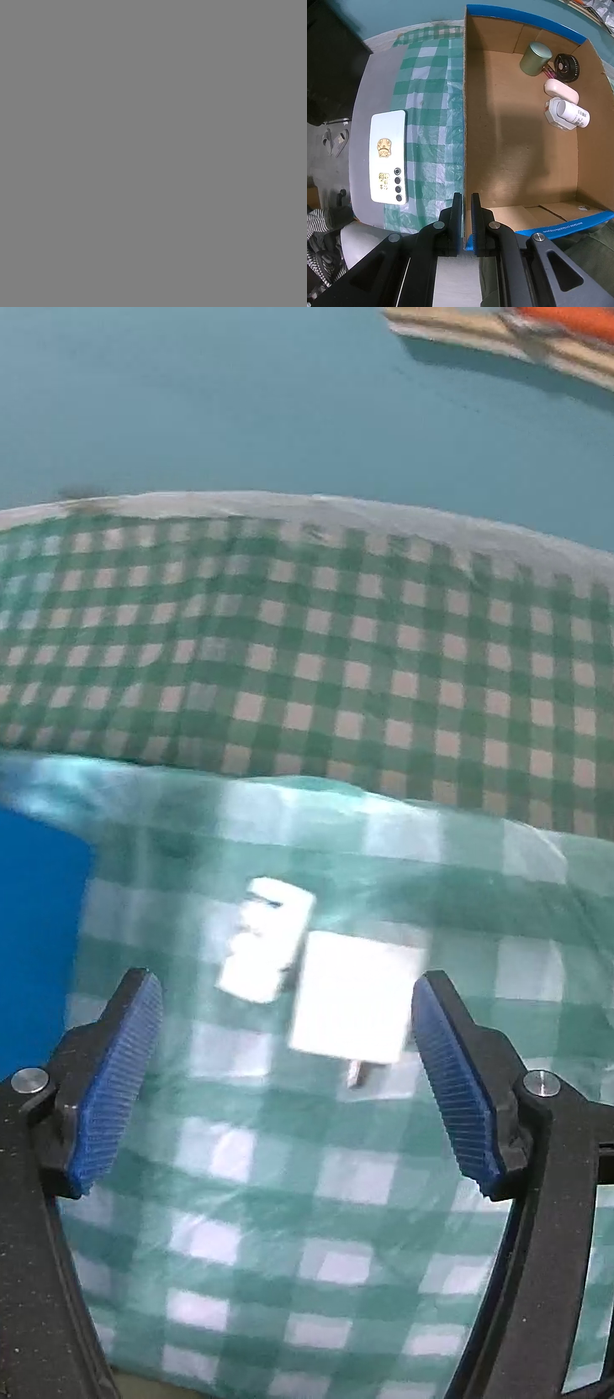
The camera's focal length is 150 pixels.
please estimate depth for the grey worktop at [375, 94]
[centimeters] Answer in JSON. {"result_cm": 23.5}
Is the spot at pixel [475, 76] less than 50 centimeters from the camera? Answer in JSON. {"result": true}
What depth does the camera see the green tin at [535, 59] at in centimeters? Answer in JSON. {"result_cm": 17.6}
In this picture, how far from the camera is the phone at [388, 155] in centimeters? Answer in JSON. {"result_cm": 22.1}
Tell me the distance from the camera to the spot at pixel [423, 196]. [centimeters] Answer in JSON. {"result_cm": 21.8}
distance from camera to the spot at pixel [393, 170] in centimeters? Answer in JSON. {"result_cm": 21.9}
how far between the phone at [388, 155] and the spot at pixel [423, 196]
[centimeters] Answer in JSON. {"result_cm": 8.9}
